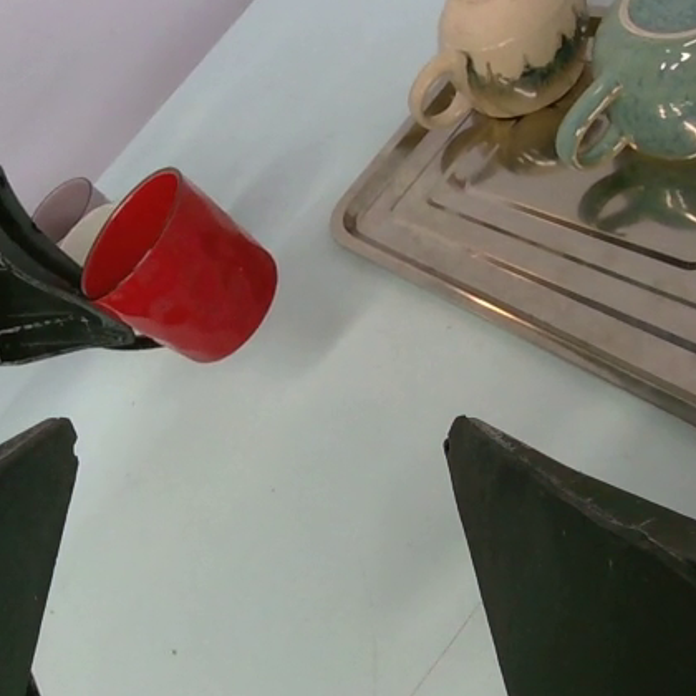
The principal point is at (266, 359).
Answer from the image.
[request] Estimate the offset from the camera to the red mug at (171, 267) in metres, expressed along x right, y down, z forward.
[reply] -0.049, -0.047, 0.337
